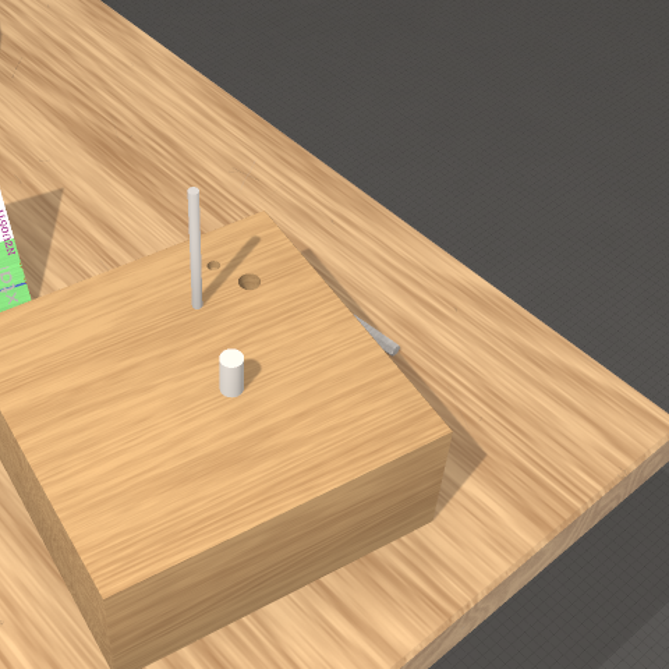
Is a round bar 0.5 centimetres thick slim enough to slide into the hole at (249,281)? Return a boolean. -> True
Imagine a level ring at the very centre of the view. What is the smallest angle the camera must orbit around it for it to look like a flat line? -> 48°
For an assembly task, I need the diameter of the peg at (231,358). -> 0.9 centimetres
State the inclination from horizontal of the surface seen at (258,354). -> 0°
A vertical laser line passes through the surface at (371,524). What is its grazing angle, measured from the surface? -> 0°
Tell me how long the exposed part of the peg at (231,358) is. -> 1.8 centimetres
